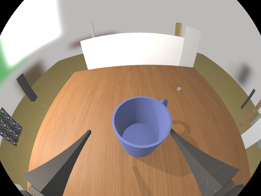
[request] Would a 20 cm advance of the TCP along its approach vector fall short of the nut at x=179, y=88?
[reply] No
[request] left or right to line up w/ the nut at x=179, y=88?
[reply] Right
